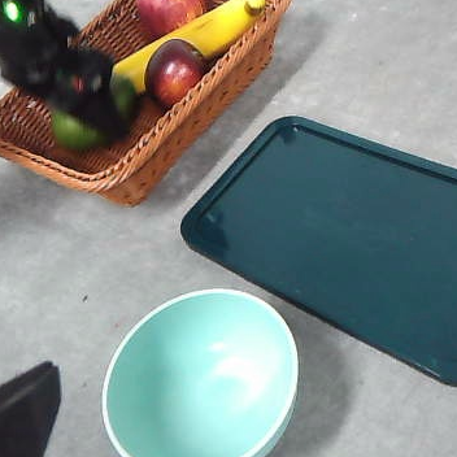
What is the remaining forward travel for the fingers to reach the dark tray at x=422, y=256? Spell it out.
twenty-nine centimetres
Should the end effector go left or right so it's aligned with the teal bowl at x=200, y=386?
left
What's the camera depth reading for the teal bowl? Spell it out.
forty centimetres
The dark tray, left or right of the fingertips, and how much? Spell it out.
right: eleven centimetres
